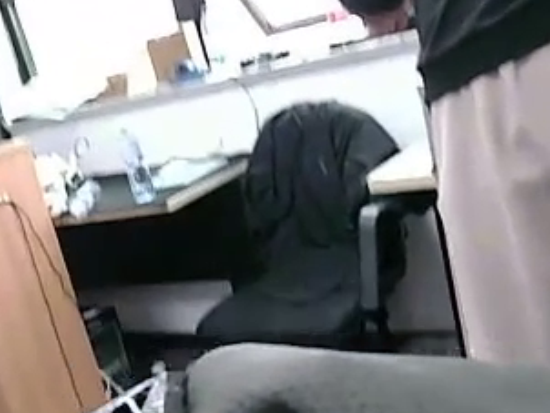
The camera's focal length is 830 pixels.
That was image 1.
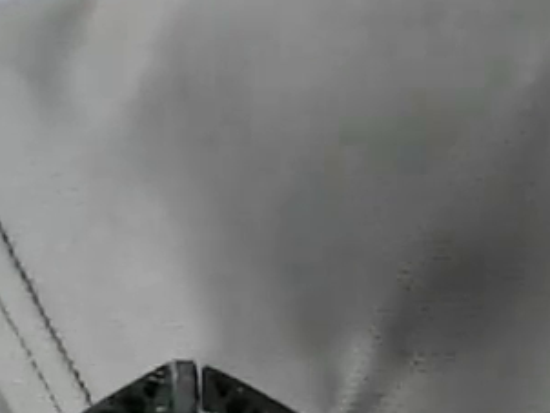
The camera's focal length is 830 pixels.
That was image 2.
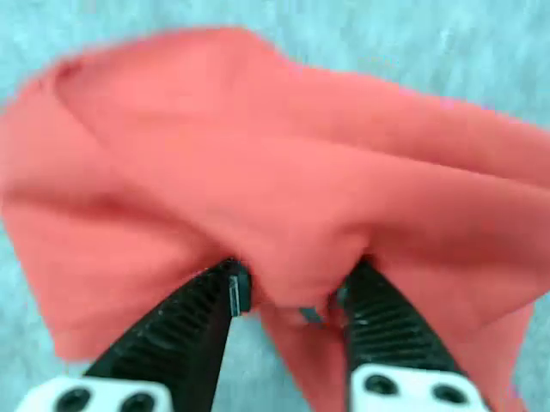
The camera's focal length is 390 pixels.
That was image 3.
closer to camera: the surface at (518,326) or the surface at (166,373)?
surface at (166,373)
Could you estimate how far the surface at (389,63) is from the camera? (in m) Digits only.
0.16
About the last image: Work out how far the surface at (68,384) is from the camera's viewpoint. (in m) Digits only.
0.07
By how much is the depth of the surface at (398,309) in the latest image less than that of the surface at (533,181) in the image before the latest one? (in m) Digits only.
0.04
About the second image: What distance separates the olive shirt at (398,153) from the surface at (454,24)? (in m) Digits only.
0.02
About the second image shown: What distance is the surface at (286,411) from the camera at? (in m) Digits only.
0.11
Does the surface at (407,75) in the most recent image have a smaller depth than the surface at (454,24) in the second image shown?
no
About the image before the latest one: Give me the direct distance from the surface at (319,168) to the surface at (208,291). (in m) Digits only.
0.03
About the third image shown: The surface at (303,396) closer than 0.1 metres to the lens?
no
